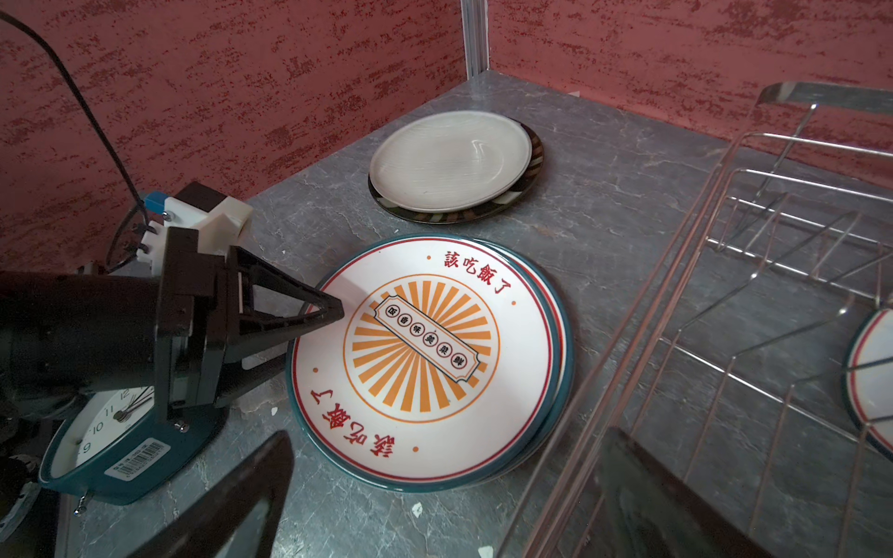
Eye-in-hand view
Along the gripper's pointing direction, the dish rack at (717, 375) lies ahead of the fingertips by 10.6 cm.
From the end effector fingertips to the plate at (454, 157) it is 37.9 cm.
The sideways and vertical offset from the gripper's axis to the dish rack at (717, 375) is 20.1 cm to the right and 7.6 cm down.
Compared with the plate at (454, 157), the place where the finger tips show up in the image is lower.
